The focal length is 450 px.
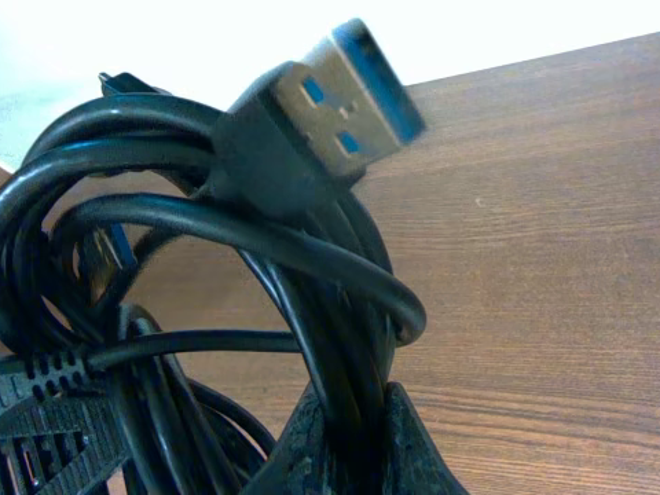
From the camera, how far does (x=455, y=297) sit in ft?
1.34

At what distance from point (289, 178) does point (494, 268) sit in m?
0.37

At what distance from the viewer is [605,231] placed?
1.232 ft

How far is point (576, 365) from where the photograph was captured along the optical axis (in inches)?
13.22

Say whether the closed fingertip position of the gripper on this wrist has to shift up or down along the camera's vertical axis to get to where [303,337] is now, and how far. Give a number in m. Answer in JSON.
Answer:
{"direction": "up", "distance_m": 0.018}

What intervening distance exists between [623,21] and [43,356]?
578 millimetres

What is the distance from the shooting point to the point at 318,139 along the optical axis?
7.0 centimetres

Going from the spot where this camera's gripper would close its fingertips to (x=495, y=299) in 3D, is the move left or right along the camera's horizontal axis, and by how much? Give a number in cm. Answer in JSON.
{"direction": "right", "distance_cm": 14.1}

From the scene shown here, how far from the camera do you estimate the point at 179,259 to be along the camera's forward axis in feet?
1.97

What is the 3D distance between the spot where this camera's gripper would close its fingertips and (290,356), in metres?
0.37

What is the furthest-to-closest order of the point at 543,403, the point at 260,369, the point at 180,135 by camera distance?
the point at 260,369 → the point at 543,403 → the point at 180,135

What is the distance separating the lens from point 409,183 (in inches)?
19.60

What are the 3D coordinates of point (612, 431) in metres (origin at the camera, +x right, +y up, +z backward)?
(0.204, -0.133, -0.305)

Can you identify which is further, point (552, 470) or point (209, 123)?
point (552, 470)

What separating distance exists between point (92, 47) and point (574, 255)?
64.3 cm

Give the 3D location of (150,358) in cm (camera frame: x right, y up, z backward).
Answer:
(-4.9, -3.1, -12.7)

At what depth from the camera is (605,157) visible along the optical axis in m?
0.41

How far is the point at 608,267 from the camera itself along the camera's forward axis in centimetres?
36.0

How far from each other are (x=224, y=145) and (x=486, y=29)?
51.2 centimetres

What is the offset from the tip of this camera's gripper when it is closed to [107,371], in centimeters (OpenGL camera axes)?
(-6.8, 0.0, -3.3)

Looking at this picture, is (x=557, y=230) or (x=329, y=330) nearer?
(x=329, y=330)

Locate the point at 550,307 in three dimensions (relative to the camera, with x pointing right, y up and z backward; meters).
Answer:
(0.188, -0.051, -0.366)

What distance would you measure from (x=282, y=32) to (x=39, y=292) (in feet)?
1.64

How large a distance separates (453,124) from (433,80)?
8.7 cm

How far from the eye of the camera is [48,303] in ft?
0.42

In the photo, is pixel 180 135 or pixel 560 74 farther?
pixel 560 74

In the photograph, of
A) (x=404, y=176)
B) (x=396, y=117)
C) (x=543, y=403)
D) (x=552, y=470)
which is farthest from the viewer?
(x=404, y=176)
